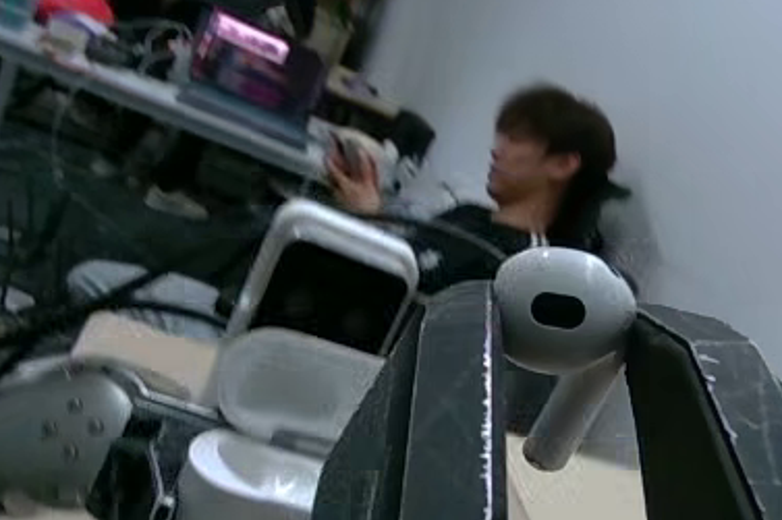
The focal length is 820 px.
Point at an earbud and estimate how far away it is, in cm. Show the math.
Pixel: (565, 303)
Edge pixels: (518, 364), (624, 346)
Apparent span = √((624 − 518)² + (364 − 346)²) = 108 px
True span ≈ 1.4 cm
Depth = focal length × true span ÷ apparent span = 820 × 1.4 ÷ 108 = 10.6 cm
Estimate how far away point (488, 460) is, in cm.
6.4
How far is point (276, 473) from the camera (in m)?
0.179
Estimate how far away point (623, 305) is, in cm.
10.2
